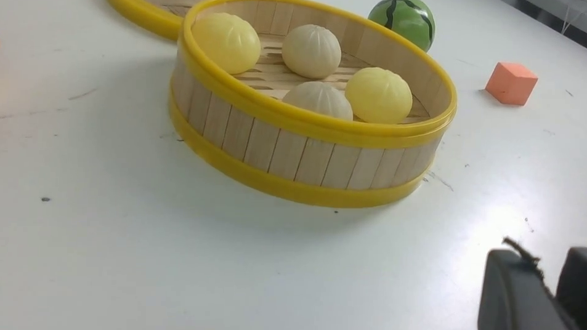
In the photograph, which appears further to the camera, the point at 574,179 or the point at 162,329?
the point at 574,179

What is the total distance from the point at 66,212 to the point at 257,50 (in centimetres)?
19.5

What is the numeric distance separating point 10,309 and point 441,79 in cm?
34.1

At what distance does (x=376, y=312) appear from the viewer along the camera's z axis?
315 millimetres

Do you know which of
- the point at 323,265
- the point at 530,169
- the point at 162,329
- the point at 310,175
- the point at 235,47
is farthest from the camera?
the point at 530,169

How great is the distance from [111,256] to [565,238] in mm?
327

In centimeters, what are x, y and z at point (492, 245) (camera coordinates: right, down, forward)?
(14.1, 5.8, 39.0)

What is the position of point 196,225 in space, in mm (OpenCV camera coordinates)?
(-57, 36, 336)

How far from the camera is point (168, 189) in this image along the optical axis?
0.356m

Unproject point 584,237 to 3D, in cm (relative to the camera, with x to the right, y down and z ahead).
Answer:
(23.0, 5.7, 42.9)

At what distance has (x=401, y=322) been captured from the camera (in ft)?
1.024

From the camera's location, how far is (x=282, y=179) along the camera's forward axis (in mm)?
370

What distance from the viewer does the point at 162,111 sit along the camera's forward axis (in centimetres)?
42.6

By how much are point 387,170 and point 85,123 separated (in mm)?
210

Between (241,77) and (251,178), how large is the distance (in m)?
0.093

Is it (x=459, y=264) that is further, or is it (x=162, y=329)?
(x=459, y=264)

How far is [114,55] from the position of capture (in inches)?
18.76

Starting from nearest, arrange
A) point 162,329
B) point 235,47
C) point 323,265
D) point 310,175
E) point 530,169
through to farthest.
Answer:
1. point 162,329
2. point 323,265
3. point 310,175
4. point 235,47
5. point 530,169

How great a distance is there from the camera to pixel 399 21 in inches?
21.86

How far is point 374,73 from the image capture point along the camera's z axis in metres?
0.424

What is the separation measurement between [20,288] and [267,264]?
0.408 feet

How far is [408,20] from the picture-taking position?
21.78 inches
